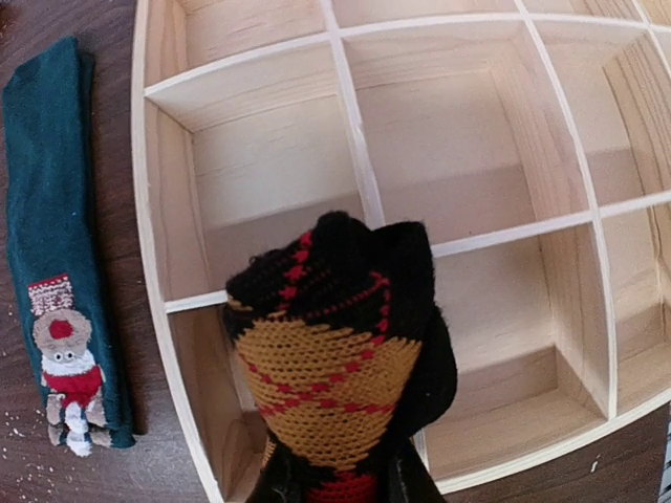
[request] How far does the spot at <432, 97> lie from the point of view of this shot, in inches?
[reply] 6
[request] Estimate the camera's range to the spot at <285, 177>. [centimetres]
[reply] 16
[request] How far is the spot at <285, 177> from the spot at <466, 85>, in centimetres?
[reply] 10
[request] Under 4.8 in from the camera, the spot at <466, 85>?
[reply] no
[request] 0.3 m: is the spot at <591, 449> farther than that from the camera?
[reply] no
